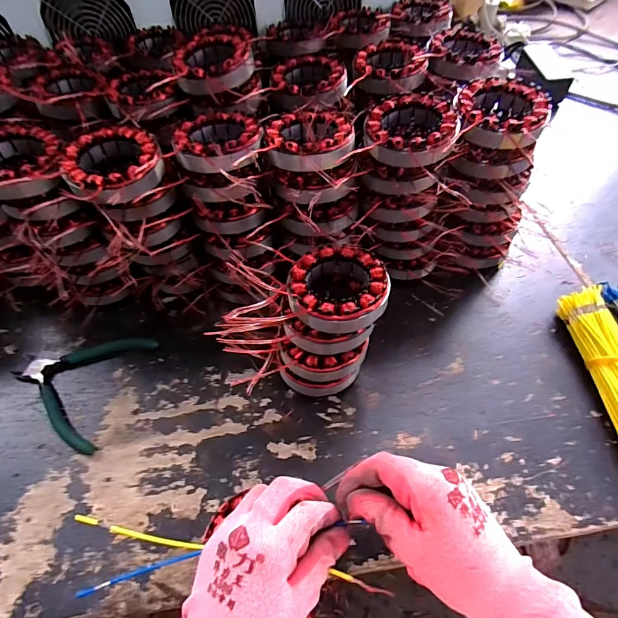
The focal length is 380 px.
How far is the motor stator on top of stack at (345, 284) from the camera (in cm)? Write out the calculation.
Opposite edges: (287, 289), (390, 289)
True size across the line of sight: about 9.0 cm
Size in pixels = 390 - 287 = 103 px
Distance = focal length * true size / size in pixels = 380 * 9.0 / 103 = 33.2 cm
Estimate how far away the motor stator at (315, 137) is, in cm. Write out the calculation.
Opposite edges: (265, 141), (355, 141)
True size across the line of sight: about 8.7 cm
Size in pixels = 355 - 265 = 90 px
Distance = focal length * true size / size in pixels = 380 * 8.7 / 90 = 36.7 cm
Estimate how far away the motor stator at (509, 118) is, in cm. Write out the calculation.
Opposite edges: (455, 108), (551, 108)
True size across the line of sight: about 9.3 cm
Size in pixels = 551 - 455 = 96 px
Distance = focal length * true size / size in pixels = 380 * 9.3 / 96 = 36.8 cm
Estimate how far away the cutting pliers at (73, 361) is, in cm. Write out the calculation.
Opposite edges: (148, 338), (79, 454)
True size across the line of sight: about 14.5 cm
Size in pixels = sqrt((148 - 79)^2 + (454 - 338)^2) = 135 px
Distance = focal length * true size / size in pixels = 380 * 14.5 / 135 = 40.8 cm
